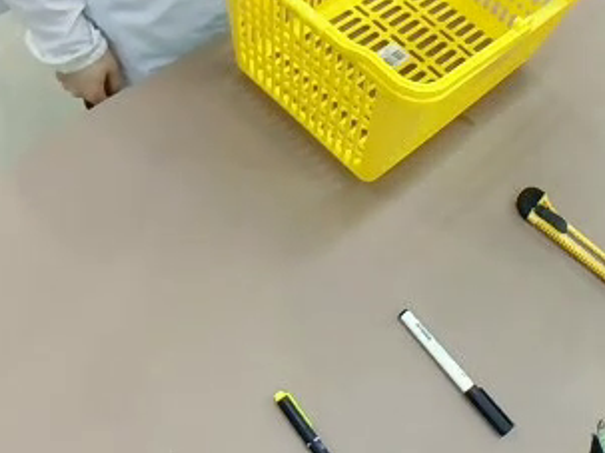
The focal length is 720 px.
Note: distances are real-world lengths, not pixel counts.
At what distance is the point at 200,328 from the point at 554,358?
0.313m

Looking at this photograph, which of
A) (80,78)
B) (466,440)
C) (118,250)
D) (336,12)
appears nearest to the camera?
(466,440)

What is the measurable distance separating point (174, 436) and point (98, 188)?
23.3 cm

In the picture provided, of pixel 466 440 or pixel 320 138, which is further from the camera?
pixel 320 138

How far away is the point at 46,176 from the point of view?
2.078ft

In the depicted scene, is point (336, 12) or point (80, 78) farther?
point (80, 78)

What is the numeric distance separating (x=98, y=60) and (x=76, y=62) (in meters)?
0.029

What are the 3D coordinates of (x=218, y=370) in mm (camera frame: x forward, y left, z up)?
(573, 68, -115)

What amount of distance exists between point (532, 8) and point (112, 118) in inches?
17.96

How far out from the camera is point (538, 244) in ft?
2.202

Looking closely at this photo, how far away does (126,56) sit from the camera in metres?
0.914

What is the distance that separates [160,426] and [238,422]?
6.2 cm

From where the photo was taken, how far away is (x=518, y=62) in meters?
0.710

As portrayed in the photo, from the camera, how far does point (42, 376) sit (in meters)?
0.550

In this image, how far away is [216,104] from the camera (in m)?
0.694

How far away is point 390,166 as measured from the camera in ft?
2.138

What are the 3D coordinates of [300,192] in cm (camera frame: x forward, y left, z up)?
(66.2, 0.2, 3.1)

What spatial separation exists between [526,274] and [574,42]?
336 mm

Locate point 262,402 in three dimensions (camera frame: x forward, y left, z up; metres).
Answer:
(0.566, 0.033, -0.140)

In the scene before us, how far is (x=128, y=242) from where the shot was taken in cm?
61.6

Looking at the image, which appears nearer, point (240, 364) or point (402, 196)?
point (240, 364)

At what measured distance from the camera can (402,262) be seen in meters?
0.642

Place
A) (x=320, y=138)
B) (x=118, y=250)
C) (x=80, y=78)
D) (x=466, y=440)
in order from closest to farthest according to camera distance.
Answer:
(x=466, y=440)
(x=118, y=250)
(x=320, y=138)
(x=80, y=78)
